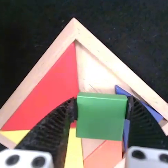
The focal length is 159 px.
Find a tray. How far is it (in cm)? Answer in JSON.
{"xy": [122, 71], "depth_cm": 12.4}
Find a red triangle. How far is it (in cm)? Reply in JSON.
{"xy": [48, 94], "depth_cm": 12.5}
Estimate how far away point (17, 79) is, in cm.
12.6
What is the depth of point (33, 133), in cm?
9.0
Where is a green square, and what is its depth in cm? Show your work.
Pixel: (102, 116)
Opposite edges: (77, 115), (124, 118)
Span in the image = sqrt((124 - 77)^2 + (118 - 115)^2) = 47 px
Actual span ≈ 3.6 cm
Distance = focal length * actual span / span in the image = 159 * 3.6 / 47 = 12.2 cm
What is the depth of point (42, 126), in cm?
9.5
